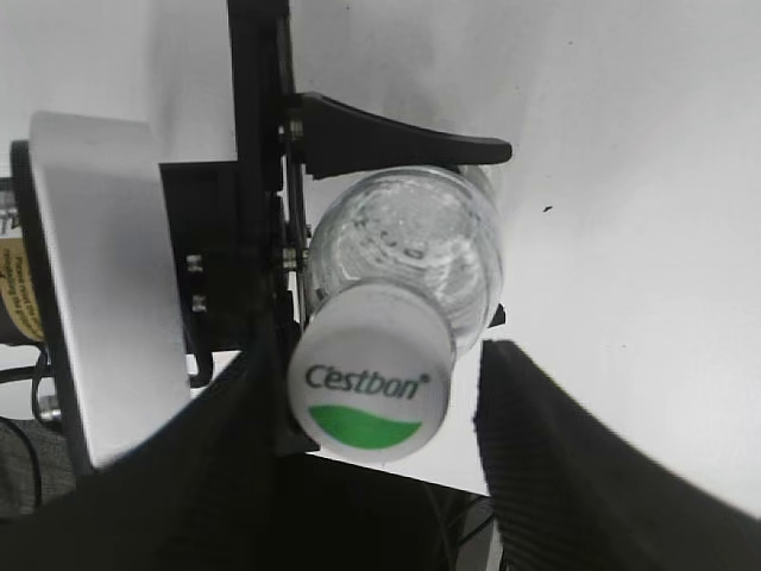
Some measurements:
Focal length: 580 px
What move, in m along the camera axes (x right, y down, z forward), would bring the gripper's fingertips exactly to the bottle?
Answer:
0.007, -0.025, 0.040
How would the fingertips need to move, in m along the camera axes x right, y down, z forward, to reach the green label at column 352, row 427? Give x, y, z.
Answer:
-0.005, 0.006, -0.009
